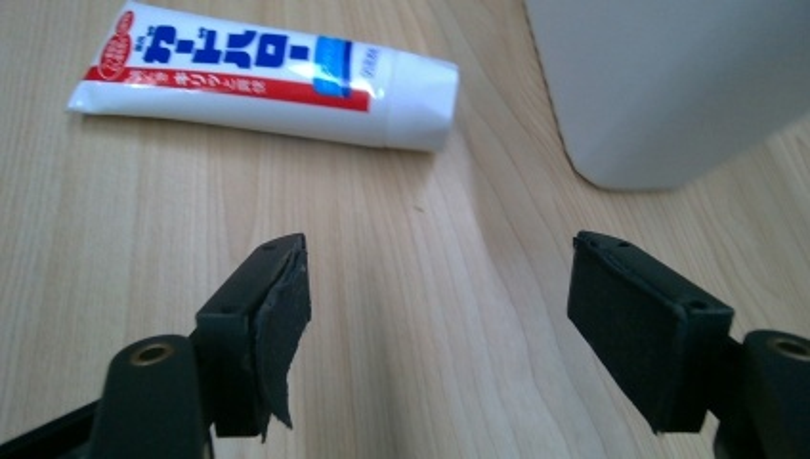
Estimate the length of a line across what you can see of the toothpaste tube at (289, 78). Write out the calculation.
Real span ≈ 14.7 cm
Edge pixels: (96, 56), (452, 97)
Span in the image = √((452 − 96)² + (97 − 56)²) = 358 px
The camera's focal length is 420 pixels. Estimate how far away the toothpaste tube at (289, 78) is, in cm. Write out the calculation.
Distance from the camera = focal length × real span ÷ span in the image = 420 × 14.7 ÷ 358 = 17.2 cm
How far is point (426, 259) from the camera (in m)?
0.173
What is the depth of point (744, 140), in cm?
15.4
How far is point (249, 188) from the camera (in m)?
0.172
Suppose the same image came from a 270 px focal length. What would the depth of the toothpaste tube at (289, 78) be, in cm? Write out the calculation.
Distance from the camera = focal length × real span ÷ span in the image = 270 × 14.7 ÷ 358 = 11.1 cm
